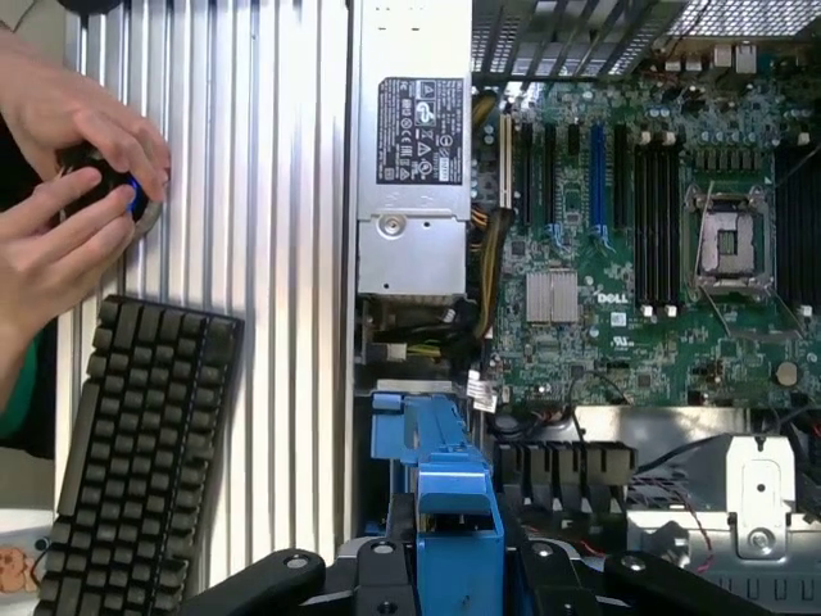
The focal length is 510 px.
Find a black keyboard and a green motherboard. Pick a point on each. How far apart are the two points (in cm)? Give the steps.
Black keyboard: pixel (155, 398), depth ≈ 41.9 cm
Green motherboard: pixel (620, 291), depth ≈ 42.9 cm
Gap across the image ≈ 40.2 cm
Depth gap = 42.9 - 41.9 = 1.0 cm
Straight-line distance = √(gap across the image² + depth gap²) = √(40.2² + 1.0²) = 40.2 cm
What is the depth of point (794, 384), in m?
0.423
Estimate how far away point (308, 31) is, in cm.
46.4
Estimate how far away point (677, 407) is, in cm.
43.7
